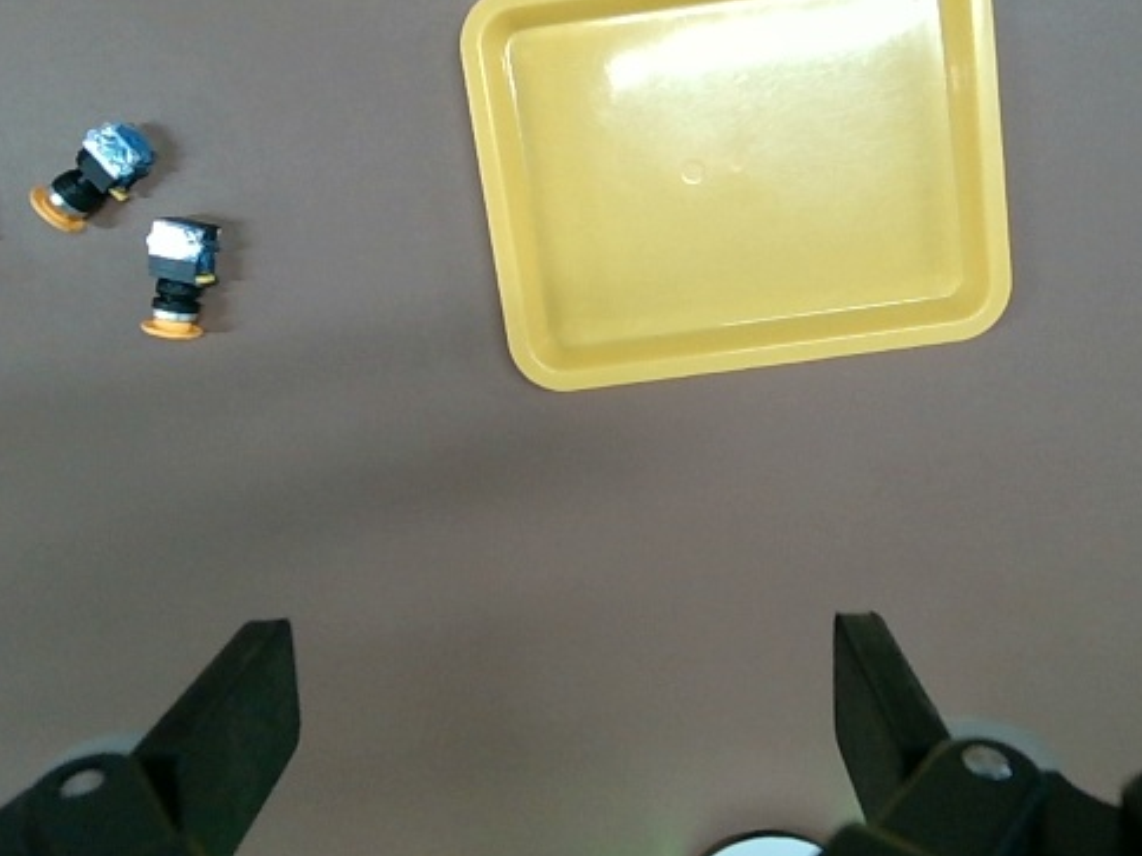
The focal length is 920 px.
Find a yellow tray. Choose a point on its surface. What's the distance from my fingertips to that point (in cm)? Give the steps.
Where the fingertips would meet: pixel (565, 633), depth: about 16.4 cm
Yellow tray: pixel (744, 145), depth: about 61.3 cm
Forward = object depth - fingertip depth = 61.3 - 16.4 = 44.9 cm
Right of the fingertips: about 9.0 cm
Down from the fingertips: about -16.4 cm
Straight-line distance = sqrt(forward^2 + right^2 + down^2) = sqrt(44.9^2 + 9.0^2 + (-16.4)^2) = 48.6 cm
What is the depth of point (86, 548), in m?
0.680
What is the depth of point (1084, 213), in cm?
61.2
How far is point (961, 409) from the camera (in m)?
0.638
